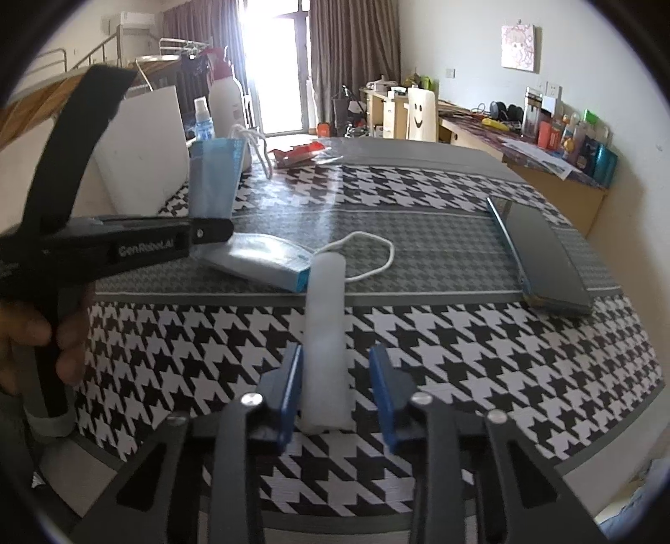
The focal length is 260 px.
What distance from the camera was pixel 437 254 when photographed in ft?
0.616

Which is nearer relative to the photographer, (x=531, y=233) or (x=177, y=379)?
(x=177, y=379)

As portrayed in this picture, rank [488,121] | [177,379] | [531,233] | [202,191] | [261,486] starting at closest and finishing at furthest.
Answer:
[261,486] < [177,379] < [202,191] < [531,233] < [488,121]

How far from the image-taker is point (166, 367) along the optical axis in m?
0.126

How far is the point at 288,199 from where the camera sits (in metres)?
0.258

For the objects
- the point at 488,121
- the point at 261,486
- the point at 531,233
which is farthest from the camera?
the point at 488,121

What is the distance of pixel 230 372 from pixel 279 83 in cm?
404.0

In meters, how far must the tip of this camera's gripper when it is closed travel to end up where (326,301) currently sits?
0.032

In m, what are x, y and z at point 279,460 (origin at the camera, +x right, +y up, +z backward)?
(-0.025, -0.079, -0.095)

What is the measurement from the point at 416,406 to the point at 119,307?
0.740 ft

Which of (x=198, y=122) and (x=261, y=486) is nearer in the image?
(x=261, y=486)

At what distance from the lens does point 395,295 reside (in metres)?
0.161

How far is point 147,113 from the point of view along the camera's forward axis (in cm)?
19.8

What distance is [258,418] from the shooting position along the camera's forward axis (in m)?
0.071

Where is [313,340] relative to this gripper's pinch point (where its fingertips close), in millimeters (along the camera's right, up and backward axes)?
(-13, 8, 0)

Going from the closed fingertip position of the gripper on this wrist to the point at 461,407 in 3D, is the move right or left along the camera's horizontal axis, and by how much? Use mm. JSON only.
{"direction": "right", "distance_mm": 62}

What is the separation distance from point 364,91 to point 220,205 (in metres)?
3.054

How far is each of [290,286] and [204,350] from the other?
67mm

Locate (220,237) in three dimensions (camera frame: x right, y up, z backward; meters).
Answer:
(-0.084, 0.034, -0.171)

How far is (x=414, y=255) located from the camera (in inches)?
7.40

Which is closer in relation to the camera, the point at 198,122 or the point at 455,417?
the point at 455,417

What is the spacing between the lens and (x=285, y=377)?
9.1cm

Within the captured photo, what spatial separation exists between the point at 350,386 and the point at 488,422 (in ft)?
0.239

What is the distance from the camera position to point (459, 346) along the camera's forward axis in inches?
5.22

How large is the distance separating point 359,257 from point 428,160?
0.871 ft

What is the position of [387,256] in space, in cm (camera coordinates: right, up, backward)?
(3.9, 2.1, -18.7)

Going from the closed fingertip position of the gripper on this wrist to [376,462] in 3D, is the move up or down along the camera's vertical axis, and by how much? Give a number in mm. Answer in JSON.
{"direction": "down", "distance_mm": 42}
